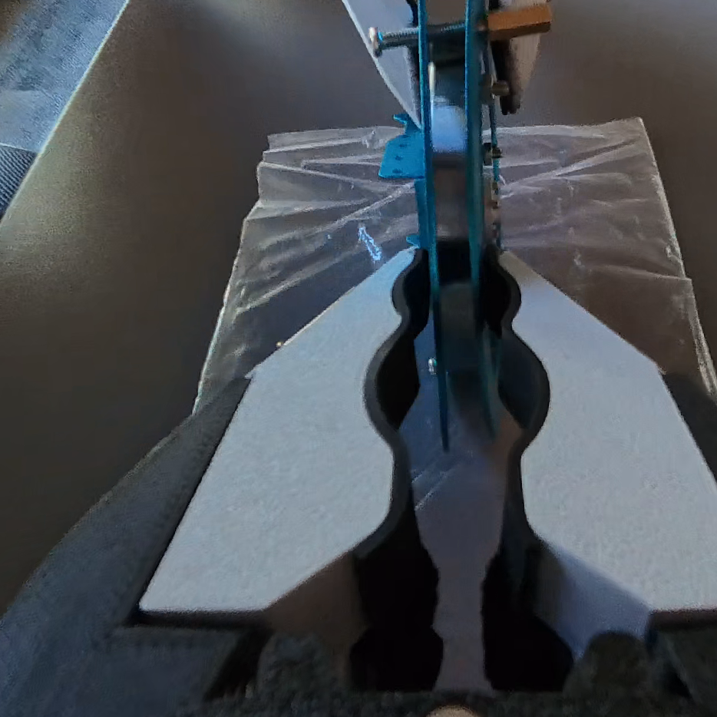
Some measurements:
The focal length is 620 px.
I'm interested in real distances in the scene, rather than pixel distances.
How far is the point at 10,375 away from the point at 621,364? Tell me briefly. The distance is about 0.220 meters.
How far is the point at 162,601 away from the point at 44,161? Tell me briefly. The distance is about 0.297 meters.
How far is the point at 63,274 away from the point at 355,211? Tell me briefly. The distance is about 0.118 meters.
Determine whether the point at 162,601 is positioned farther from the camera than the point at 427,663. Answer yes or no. No.
